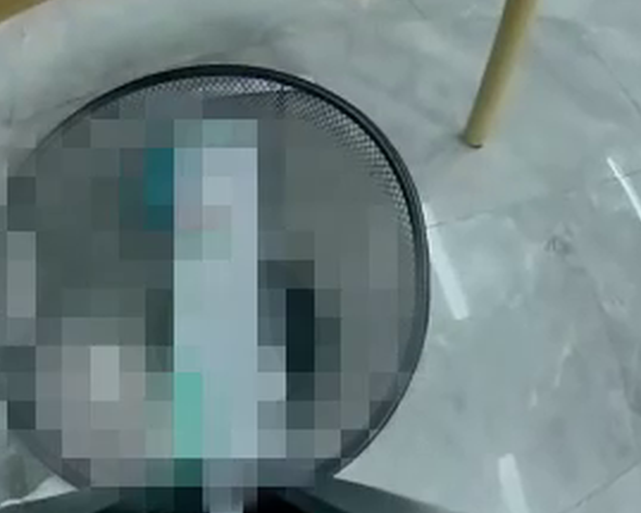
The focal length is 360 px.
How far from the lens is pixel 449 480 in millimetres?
370

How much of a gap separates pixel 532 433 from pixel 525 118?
18.67 inches

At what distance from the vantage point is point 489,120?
0.489 m

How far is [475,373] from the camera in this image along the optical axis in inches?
16.41

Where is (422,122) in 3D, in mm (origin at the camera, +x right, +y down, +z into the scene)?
(157, -199, 541)

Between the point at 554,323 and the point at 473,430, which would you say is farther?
the point at 554,323

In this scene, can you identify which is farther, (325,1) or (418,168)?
(325,1)

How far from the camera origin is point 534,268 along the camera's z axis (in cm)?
47.6

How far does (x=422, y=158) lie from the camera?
0.516 meters

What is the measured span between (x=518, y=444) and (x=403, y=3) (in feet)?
2.507

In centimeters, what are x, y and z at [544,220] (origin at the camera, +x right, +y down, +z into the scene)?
(32.3, -5.4, 50.5)

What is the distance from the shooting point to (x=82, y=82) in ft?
1.715

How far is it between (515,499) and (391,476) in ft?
0.539

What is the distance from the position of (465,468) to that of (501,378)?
11.4 cm

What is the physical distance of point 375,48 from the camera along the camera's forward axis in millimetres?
595

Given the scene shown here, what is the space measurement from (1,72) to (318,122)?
31.34 inches

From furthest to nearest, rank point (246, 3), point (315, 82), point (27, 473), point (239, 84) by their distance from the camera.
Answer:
point (246, 3) > point (315, 82) > point (27, 473) > point (239, 84)

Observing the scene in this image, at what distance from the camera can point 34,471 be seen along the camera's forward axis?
0.979ft

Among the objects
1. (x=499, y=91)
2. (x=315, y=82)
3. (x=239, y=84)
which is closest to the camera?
(x=239, y=84)

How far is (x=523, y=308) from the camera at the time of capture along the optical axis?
0.453 meters

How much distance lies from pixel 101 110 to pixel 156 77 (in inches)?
1.59

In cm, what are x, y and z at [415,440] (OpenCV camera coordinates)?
(11.4, 20.2, 38.2)

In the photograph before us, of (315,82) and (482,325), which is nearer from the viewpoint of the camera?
(482,325)
